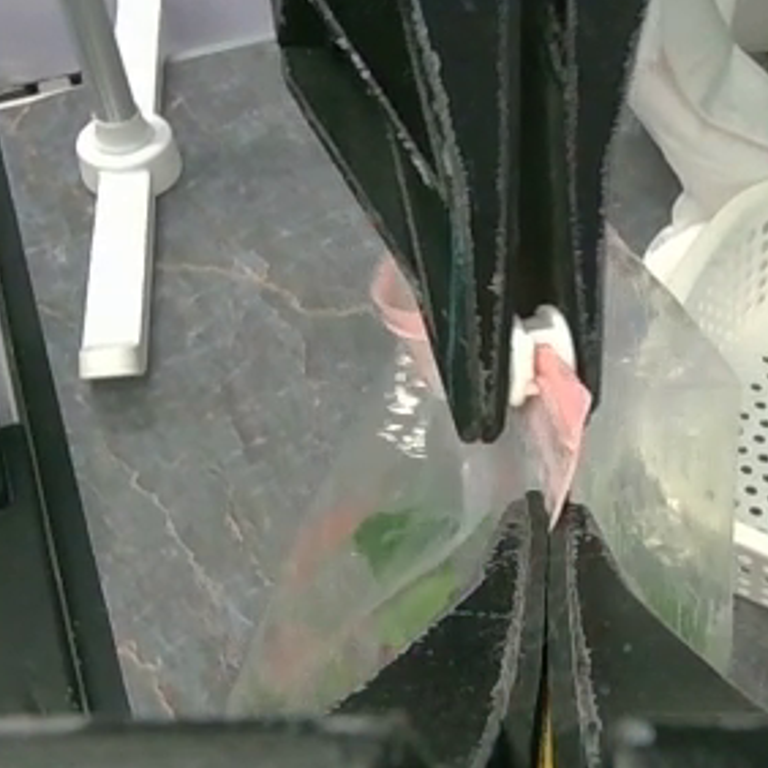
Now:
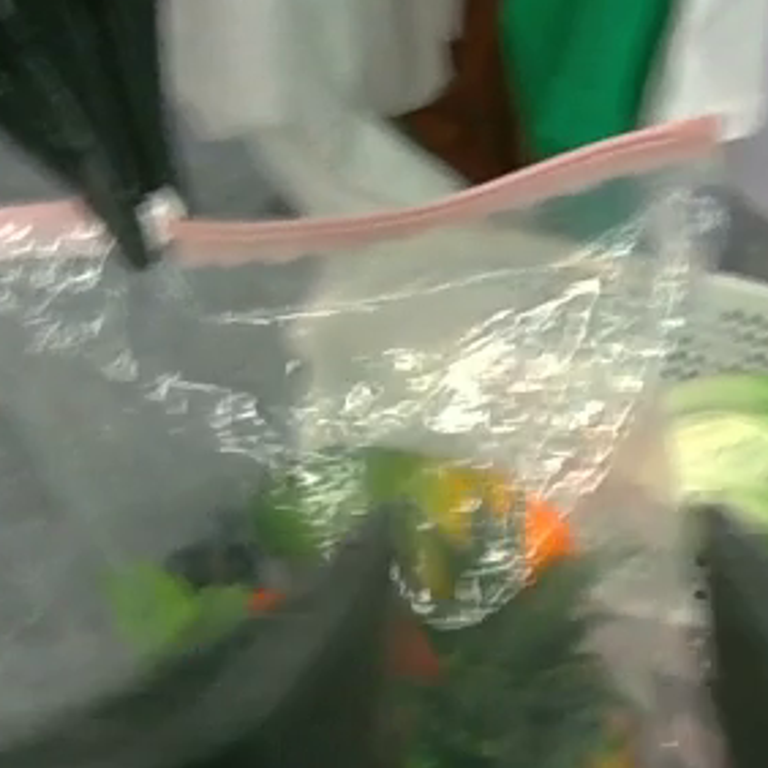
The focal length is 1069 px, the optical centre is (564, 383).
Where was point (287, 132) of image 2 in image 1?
[658, 65]
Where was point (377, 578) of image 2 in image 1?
on the gripper
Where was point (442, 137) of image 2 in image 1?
out of view
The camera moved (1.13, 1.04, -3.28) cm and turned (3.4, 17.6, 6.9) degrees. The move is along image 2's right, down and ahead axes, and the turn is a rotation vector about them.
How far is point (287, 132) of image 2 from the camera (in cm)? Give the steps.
In image 1: (658, 65)
Lens distortion: small
Corrected for the turn = (658, 65) rotated by (-3.4, -17.6, -6.9) degrees = (291, 137)
Shift in y = 137 − 132 = 5 px, too small to triangulate
Estimated depth ≈ 49.1 cm
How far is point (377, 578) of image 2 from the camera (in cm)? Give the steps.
In image 1: it moves with the camera, so can't triangulate
Estimated depth ≈ 12.2 cm
